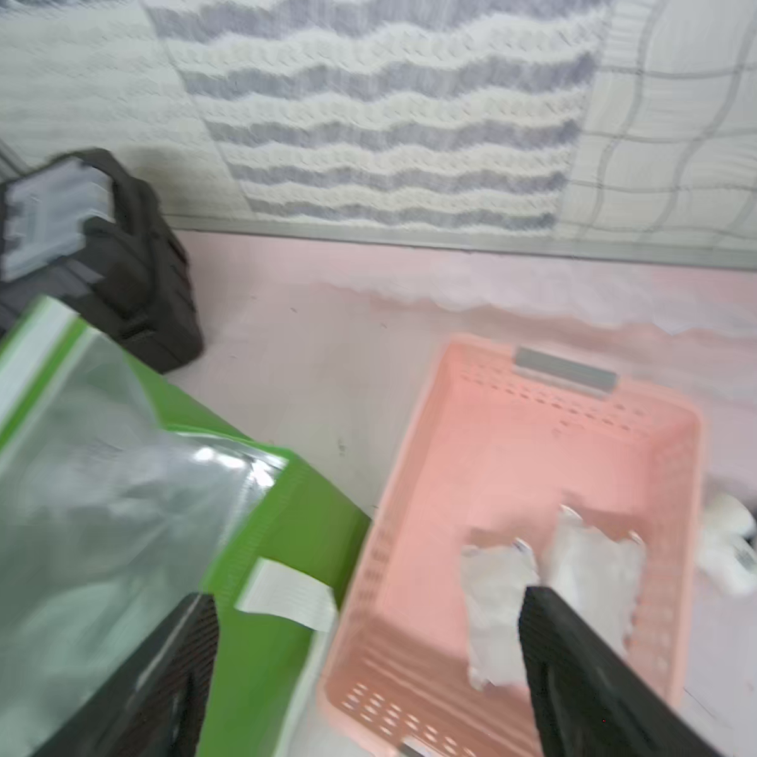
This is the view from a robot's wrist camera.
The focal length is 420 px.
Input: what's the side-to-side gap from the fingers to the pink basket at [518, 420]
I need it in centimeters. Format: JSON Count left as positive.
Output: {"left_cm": -15.2}
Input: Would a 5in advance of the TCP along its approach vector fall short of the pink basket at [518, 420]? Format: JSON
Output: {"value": true}
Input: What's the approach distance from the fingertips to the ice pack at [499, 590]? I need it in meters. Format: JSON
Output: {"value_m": 0.180}
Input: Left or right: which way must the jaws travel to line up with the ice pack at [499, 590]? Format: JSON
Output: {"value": "right"}
